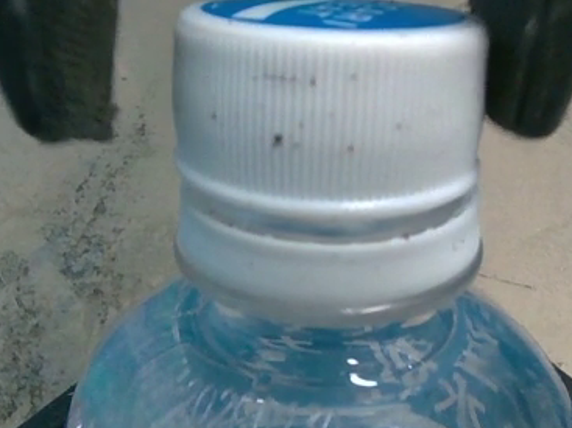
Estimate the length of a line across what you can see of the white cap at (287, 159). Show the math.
True size ≈ 2.8 cm
Opposite edges: (177, 156), (478, 165)
Apparent size = √((478 − 177)² + (165 − 156)²) = 301 px
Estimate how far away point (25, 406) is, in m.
0.340
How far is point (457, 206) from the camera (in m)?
0.056
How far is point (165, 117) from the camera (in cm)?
49.4
